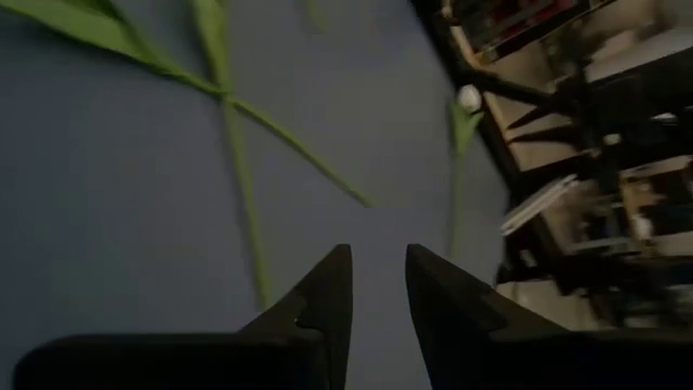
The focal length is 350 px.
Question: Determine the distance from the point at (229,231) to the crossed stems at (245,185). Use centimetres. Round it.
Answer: 3

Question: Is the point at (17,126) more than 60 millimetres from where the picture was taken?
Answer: yes

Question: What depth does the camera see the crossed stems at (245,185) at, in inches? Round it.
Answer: 9

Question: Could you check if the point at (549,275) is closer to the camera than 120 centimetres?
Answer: yes

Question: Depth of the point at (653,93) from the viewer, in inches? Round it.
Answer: 14

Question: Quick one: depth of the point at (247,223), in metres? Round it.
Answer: 0.23

